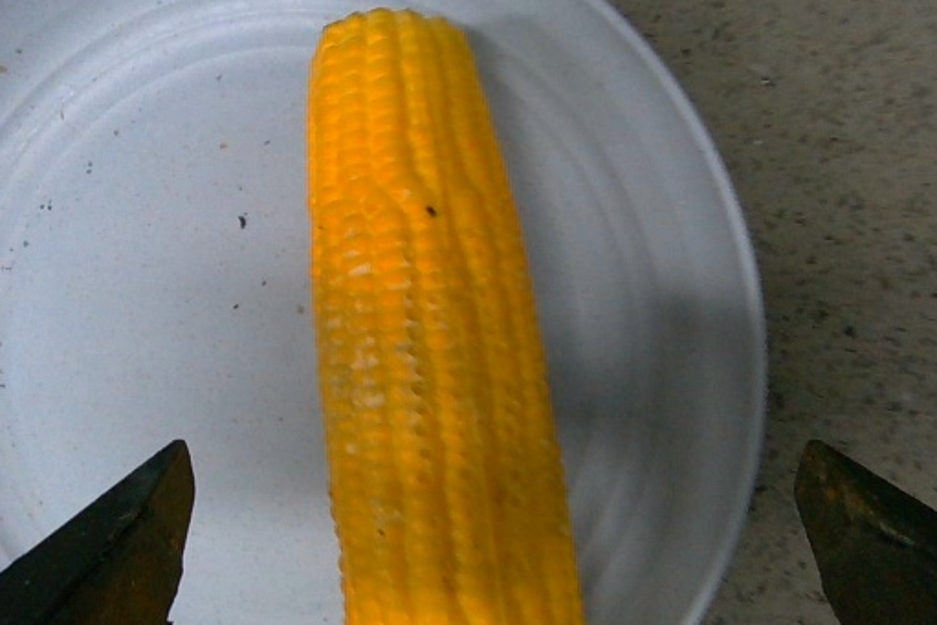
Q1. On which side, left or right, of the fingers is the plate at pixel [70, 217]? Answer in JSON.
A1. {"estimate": "left"}

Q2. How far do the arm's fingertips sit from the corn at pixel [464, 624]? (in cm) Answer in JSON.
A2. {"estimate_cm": 5.0}

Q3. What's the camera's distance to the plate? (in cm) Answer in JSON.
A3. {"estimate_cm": 18.7}

